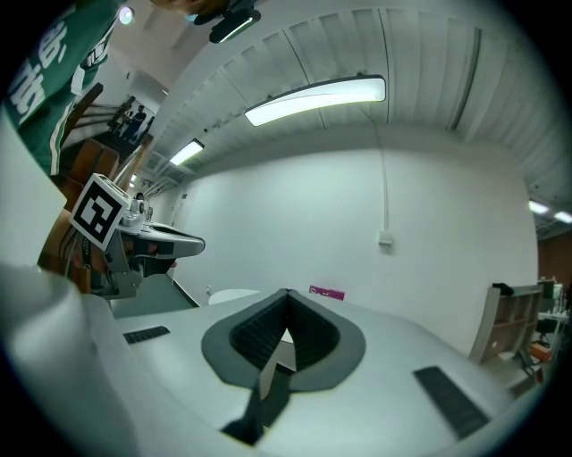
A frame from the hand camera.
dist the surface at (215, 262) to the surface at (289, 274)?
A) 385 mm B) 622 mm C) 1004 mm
C
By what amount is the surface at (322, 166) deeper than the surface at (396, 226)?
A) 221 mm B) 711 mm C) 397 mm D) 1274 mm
C
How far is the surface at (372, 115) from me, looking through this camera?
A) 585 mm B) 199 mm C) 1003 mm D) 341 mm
C
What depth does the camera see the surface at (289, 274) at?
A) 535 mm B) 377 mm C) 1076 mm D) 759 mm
C
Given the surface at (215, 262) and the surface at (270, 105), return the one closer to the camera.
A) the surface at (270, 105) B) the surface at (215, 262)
A
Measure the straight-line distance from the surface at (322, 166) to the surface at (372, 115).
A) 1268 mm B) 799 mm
B
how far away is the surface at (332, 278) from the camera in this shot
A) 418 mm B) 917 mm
B
